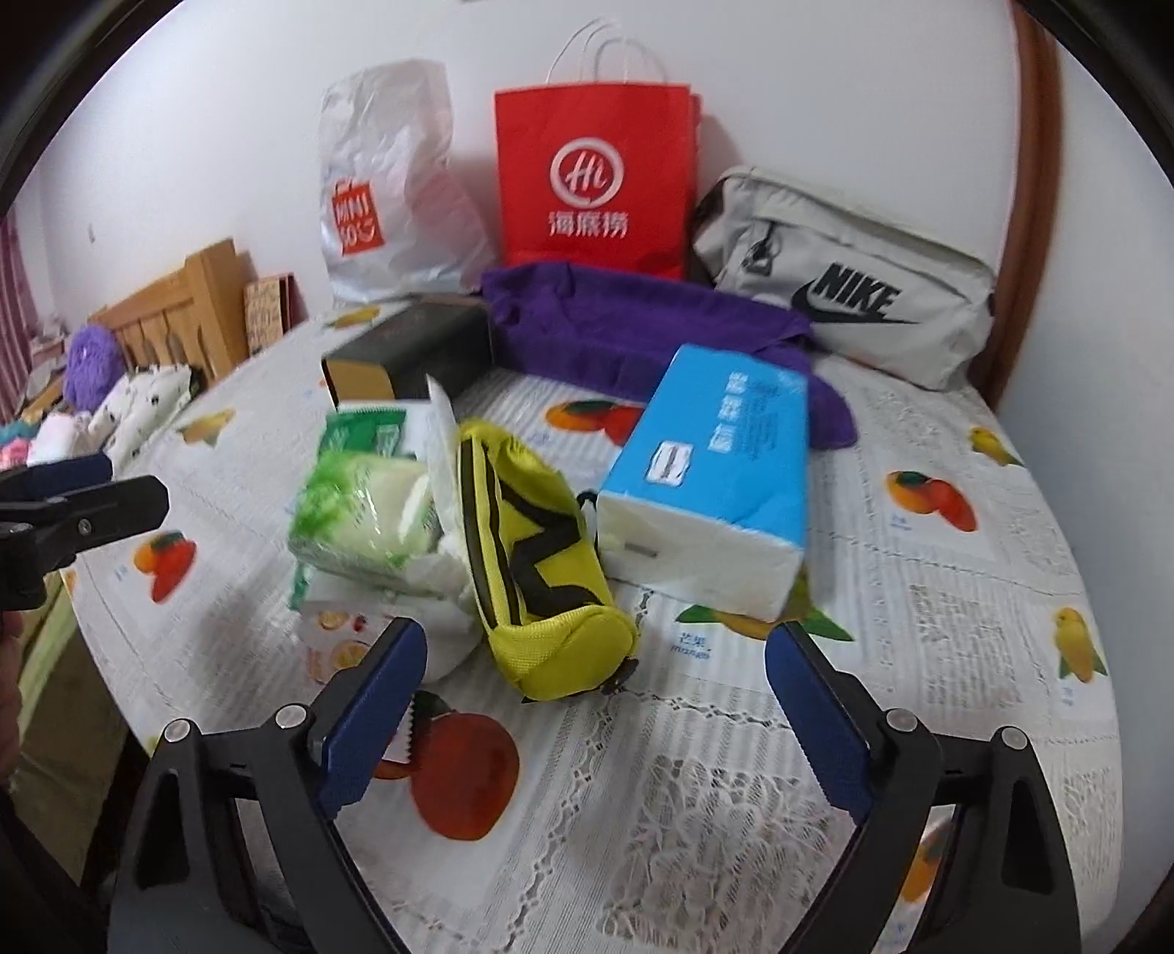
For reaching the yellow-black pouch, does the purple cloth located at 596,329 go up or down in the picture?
down
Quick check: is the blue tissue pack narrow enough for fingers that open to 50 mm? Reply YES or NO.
NO
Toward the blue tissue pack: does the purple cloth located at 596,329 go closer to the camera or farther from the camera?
closer
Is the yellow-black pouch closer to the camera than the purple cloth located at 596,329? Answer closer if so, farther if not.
closer
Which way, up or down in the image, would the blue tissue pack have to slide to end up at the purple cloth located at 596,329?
up
